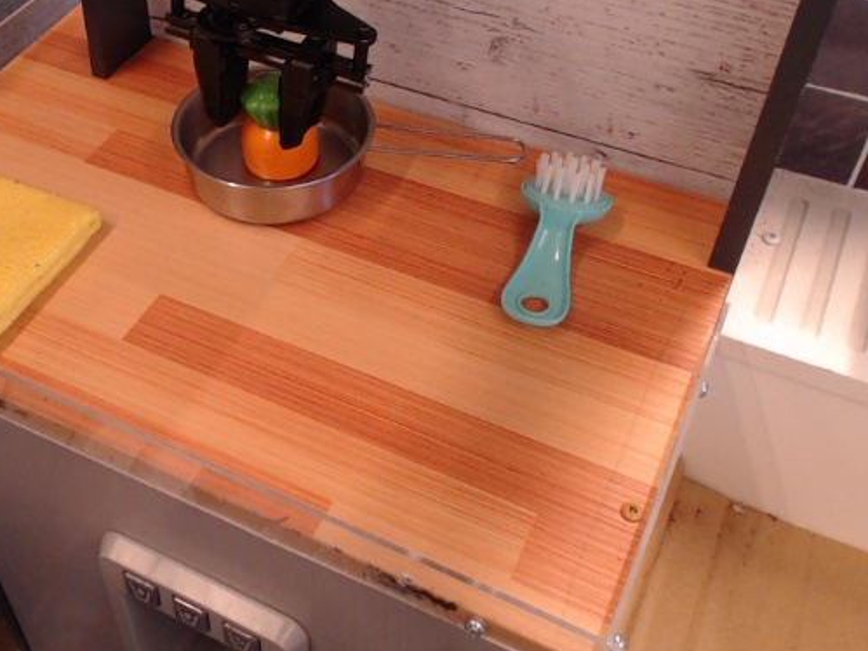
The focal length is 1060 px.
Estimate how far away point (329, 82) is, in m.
0.469
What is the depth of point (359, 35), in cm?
44.8
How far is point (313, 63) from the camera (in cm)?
45.8
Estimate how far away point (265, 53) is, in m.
0.474
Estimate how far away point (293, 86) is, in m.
0.467
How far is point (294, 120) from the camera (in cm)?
48.0
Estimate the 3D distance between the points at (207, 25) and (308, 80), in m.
0.054
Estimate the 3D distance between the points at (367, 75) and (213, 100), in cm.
7.7
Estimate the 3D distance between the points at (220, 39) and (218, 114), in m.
0.040
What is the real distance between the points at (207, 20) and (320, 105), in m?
0.066
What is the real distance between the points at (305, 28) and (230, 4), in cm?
3.5
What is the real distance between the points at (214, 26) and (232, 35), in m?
0.009
